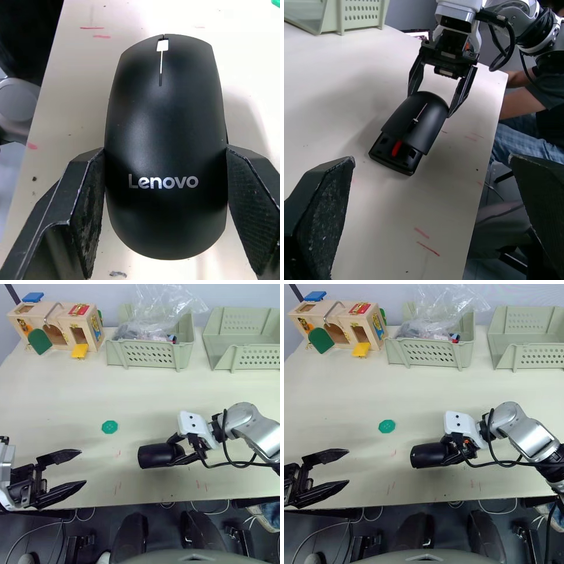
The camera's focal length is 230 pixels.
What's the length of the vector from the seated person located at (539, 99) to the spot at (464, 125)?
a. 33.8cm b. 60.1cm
b
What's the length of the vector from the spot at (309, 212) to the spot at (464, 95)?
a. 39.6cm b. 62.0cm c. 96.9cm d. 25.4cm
d
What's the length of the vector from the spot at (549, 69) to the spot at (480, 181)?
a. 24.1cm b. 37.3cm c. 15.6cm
a
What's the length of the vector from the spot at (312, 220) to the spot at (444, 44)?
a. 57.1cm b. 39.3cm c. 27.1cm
c
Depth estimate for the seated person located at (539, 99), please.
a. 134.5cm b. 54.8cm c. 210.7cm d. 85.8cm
d
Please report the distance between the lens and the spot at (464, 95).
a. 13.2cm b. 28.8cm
b
